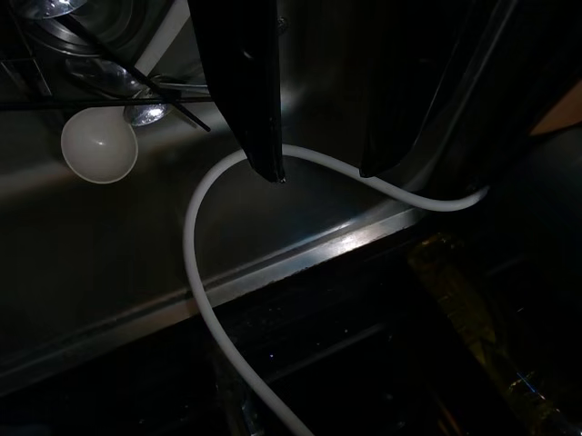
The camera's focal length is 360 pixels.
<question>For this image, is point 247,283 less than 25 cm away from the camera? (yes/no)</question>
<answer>no</answer>
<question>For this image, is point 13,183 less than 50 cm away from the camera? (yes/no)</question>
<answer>yes</answer>
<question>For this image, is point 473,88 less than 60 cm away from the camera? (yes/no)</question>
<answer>yes</answer>
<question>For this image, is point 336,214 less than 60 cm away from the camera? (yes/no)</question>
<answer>yes</answer>
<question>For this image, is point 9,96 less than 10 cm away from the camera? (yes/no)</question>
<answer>no</answer>
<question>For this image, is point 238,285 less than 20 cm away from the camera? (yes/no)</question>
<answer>no</answer>
